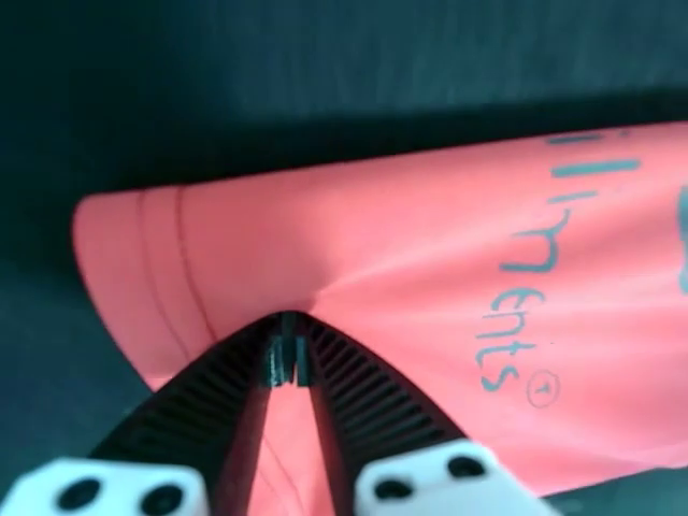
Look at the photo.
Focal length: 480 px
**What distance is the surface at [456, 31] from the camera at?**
123 millimeters

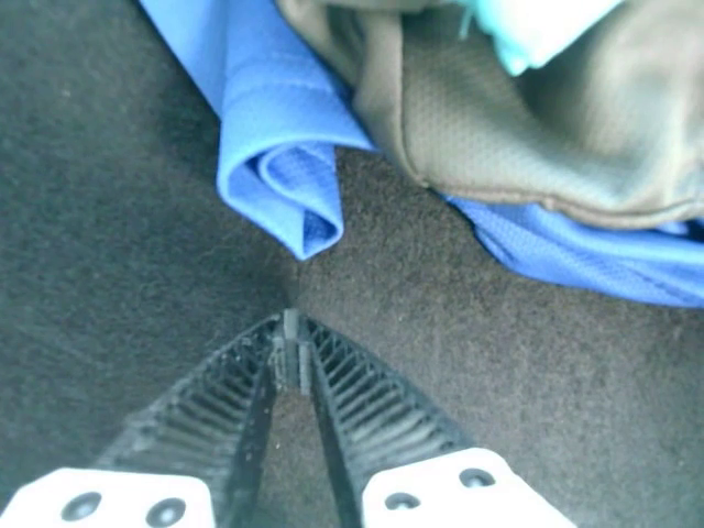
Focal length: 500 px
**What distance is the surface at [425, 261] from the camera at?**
165 millimeters

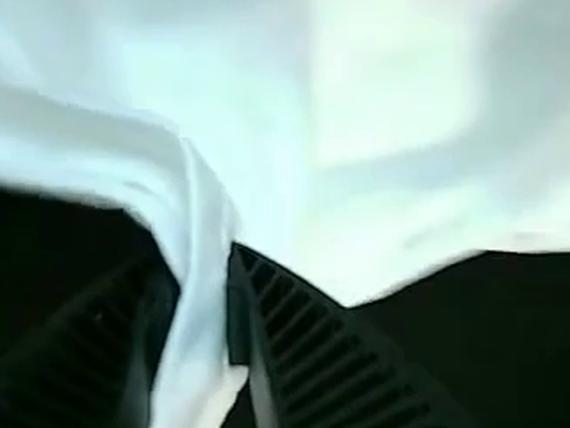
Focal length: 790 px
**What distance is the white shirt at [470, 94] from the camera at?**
225 millimeters

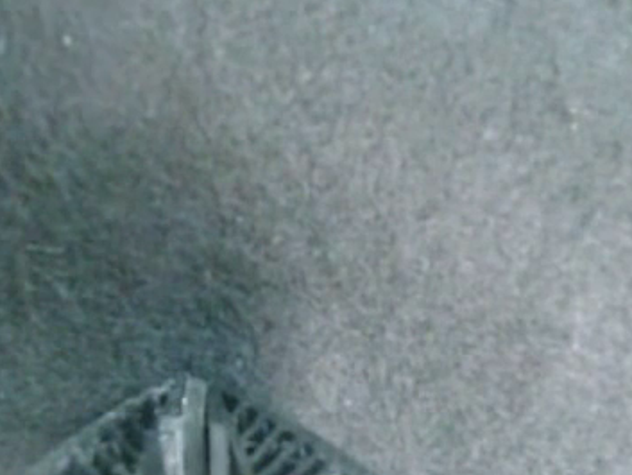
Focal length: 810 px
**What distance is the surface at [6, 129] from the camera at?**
124 millimeters

